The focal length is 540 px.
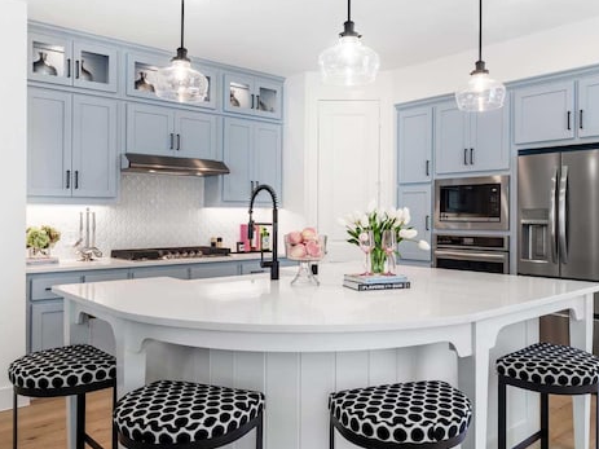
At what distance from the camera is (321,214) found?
5066 mm

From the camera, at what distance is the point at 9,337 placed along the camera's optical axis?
3535 mm

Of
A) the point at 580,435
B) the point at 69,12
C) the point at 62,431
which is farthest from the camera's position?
the point at 69,12

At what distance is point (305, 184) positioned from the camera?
508 cm

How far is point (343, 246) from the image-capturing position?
505 centimetres

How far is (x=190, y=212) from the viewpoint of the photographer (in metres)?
5.07

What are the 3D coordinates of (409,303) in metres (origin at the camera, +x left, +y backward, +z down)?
(-0.42, -2.02, 0.30)

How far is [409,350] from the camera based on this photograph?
2.02 m

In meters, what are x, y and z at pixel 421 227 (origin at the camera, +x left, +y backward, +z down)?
(-1.10, -4.76, 0.02)

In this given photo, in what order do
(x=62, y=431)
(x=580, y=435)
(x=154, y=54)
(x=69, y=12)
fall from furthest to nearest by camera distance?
(x=154, y=54) → (x=69, y=12) → (x=62, y=431) → (x=580, y=435)

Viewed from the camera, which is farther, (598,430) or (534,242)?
(534,242)

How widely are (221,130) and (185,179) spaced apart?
1.89 ft

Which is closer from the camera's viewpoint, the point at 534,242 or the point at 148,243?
the point at 534,242

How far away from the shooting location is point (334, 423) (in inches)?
68.0

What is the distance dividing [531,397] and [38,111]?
3.67 metres

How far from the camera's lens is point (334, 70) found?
90.8 inches

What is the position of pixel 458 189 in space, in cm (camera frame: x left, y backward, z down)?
(-135, -443, -30)

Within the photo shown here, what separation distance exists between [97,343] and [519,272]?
2.90 m

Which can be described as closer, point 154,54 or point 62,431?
point 62,431

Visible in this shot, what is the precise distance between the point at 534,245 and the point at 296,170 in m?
2.31

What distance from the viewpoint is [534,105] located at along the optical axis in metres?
3.85

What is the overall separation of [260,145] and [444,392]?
148 inches

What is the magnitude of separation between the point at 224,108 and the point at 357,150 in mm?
1286
